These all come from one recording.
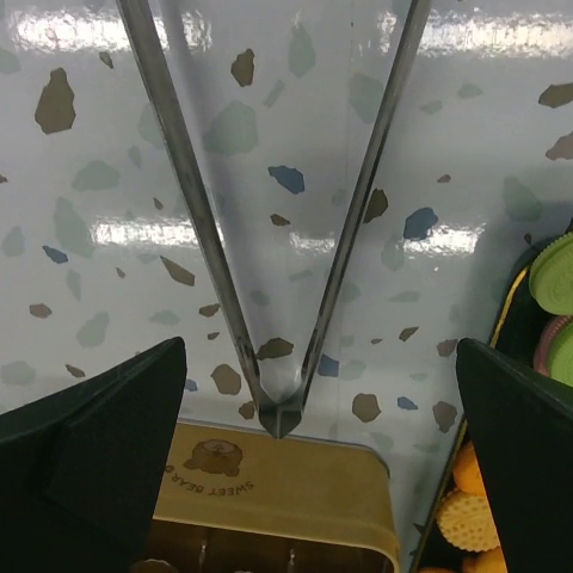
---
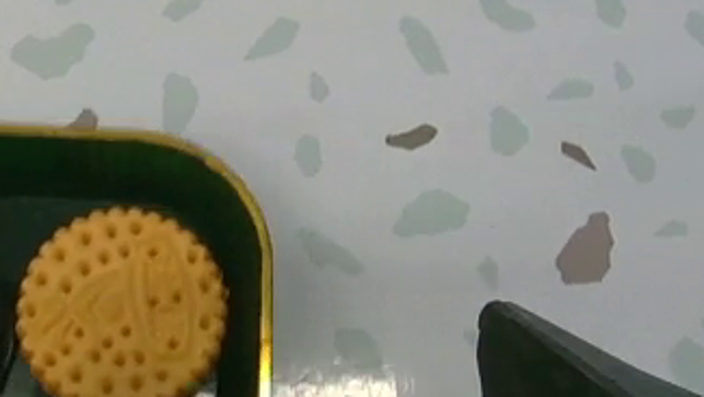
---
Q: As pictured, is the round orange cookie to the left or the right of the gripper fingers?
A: Left.
